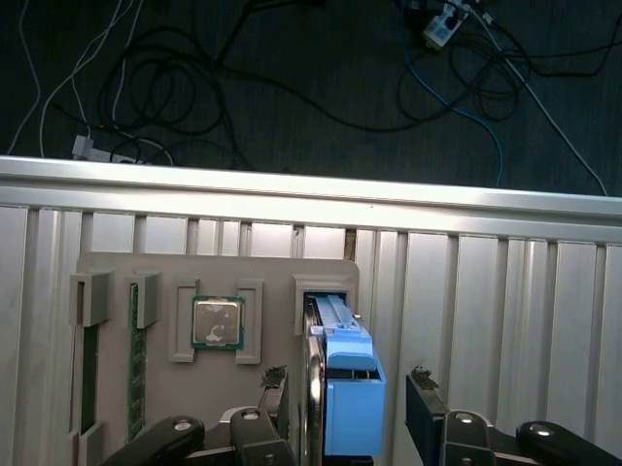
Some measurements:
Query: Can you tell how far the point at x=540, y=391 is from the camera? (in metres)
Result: 0.298 m.
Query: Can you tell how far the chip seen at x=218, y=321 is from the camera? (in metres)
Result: 0.269 m.
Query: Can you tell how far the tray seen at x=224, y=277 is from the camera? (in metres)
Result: 0.280 m.
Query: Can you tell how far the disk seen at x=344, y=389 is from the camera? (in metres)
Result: 0.133 m.
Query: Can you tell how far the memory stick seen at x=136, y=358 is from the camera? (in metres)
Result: 0.261 m.
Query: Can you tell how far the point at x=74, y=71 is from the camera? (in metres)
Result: 1.115 m.
